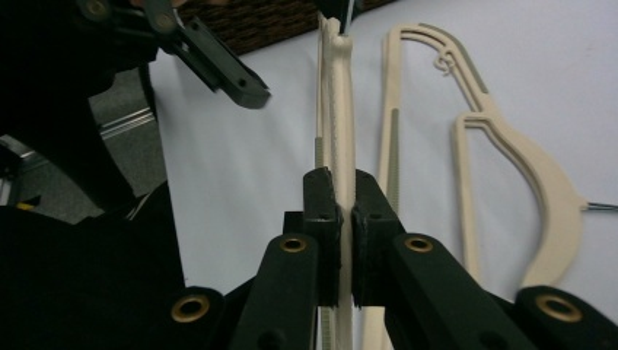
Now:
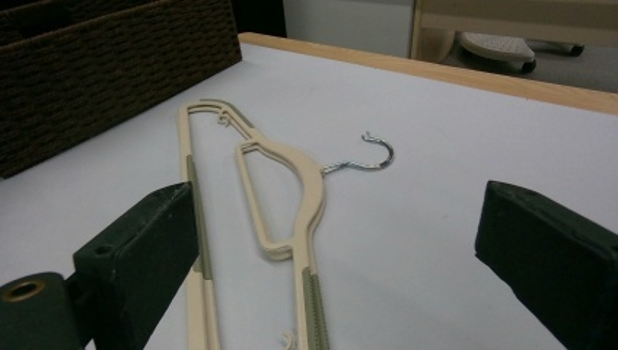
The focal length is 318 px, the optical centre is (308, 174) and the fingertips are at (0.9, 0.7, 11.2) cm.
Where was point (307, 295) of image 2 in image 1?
out of view
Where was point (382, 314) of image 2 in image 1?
out of view
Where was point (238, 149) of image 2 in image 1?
[460, 121]
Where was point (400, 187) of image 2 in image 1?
out of view
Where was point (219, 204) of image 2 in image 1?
[419, 193]
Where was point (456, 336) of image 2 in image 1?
out of view
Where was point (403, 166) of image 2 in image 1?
out of view
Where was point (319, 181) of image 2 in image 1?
[576, 226]
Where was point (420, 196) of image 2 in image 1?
out of view
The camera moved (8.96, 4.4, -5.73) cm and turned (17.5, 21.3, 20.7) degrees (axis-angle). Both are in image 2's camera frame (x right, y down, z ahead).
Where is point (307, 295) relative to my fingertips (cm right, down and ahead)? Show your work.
In image 1: out of view, so can't triangulate
Estimated depth: about 21.0 cm
Right of the camera = (x - centre x) * depth / focal length = (307 - 308) * 21.0 / 318 = -0.1 cm
Down from the camera = (y - centre y) * depth / focal length = (295 - 174) * 21.0 / 318 = 8.0 cm
From the fingertips = (right, down, depth) - fingertips = (-0.1, 8.0, 21.0) - (0.9, 0.7, 11.2) = (-1.0, 7.3, 9.8) cm
If I closed now, would that point be between the fingertips? no
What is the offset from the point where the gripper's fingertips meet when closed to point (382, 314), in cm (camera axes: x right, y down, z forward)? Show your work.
In image 1: out of view, so can't triangulate
Estimated depth: about 20.2 cm
Right of the camera = (x - centre x) * depth / focal length = (382 - 308) * 20.2 / 318 = 4.7 cm
Down from the camera = (y - centre y) * depth / focal length = (314 - 174) * 20.2 / 318 = 8.9 cm
From the fingertips = (right, down, depth) - fingertips = (4.7, 8.9, 20.2) - (0.9, 0.7, 11.2) = (3.8, 8.2, 9.0) cm
If I closed now, would that point be between the fingertips? no
